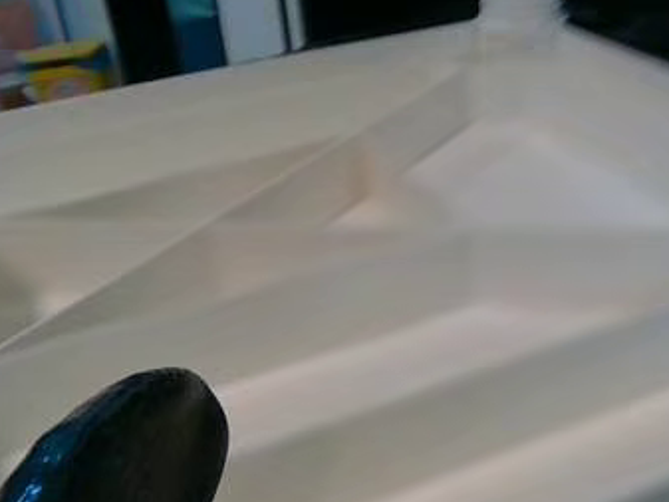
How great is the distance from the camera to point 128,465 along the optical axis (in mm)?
78

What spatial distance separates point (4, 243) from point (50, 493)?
21.0 cm

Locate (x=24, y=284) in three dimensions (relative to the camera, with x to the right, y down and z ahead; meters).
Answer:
(-0.100, 0.011, 0.266)

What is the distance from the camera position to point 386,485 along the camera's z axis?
18.4 cm

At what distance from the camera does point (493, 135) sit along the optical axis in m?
0.367

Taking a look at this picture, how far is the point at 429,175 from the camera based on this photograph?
339mm

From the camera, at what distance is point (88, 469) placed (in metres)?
0.074

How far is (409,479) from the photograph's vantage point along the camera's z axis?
18.6 cm

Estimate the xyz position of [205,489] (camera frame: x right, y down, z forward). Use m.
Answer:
(-0.015, 0.029, 0.097)

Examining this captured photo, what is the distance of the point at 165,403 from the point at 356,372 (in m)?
0.137

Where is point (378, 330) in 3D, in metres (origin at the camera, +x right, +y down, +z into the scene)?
(0.013, 0.024, 0.240)

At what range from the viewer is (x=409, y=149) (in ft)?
1.155

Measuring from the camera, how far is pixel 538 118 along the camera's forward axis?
1.210 ft

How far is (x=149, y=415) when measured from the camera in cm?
8.6
